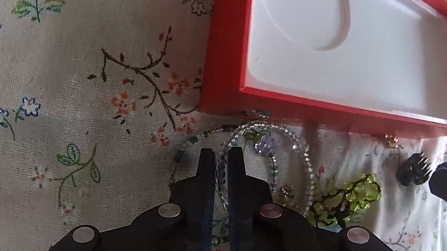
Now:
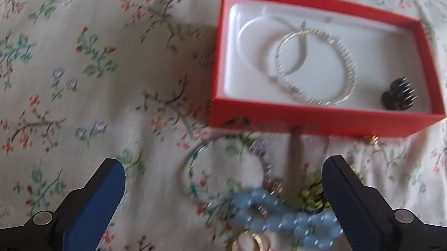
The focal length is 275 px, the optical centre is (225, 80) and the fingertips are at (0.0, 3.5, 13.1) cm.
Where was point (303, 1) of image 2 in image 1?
out of view
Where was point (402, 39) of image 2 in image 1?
[438, 27]
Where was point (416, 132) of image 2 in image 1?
[435, 137]
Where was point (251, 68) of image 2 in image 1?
[278, 34]
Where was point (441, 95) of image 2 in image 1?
out of view
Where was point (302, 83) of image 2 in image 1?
[339, 66]
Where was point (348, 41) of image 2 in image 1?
[390, 17]
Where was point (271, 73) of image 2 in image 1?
[302, 45]
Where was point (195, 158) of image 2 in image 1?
[177, 161]
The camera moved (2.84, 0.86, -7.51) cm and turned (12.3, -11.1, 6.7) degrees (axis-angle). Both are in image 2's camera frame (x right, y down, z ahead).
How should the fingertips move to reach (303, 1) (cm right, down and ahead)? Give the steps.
Match in image 1: out of view, so can't triangulate
Depth ≈ 20.1 cm
Right of the camera ≈ 6.1 cm
Down from the camera ≈ -6.2 cm
From the fingertips = (right, down, depth) - fingertips = (6.1, -6.2, 20.1) - (0.0, 3.5, 13.1) = (6.1, -9.7, 7.0) cm
Between the fingers? no
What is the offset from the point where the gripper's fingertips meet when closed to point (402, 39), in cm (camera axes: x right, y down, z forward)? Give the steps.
Match in image 1: (438, 27)
Lens distortion: too large to triangulate
Depth ≈ 20.5 cm
Right of the camera ≈ 15.7 cm
Down from the camera ≈ -3.7 cm
From the fingertips = (right, down, depth) - fingertips = (15.7, -3.7, 20.5) - (0.0, 3.5, 13.1) = (15.7, -7.2, 7.4) cm
Between the fingers? no
